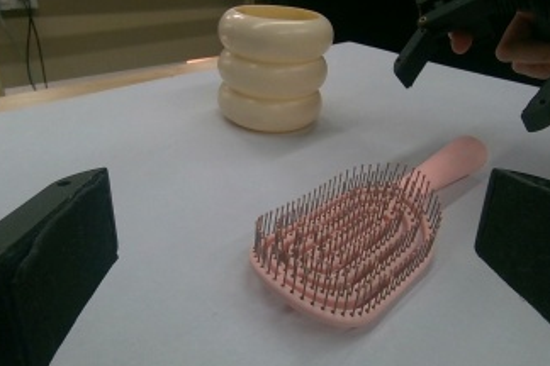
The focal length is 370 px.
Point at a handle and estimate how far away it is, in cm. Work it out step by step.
Position in the image: (457, 160)
Edges: (443, 146), (462, 174)
Span in pixels = √((462 - 443)² + (174 - 146)²) = 34 px
Physical span ≈ 2.6 cm
Distance from the camera = focal length · physical span / span in pixels = 370 · 2.6 / 34 = 28.3 cm
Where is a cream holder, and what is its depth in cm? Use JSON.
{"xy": [275, 36], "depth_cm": 29.5}
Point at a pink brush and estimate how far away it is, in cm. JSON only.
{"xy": [342, 253], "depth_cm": 19.8}
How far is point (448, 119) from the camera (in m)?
0.406
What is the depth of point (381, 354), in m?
0.165
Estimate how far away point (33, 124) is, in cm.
33.7
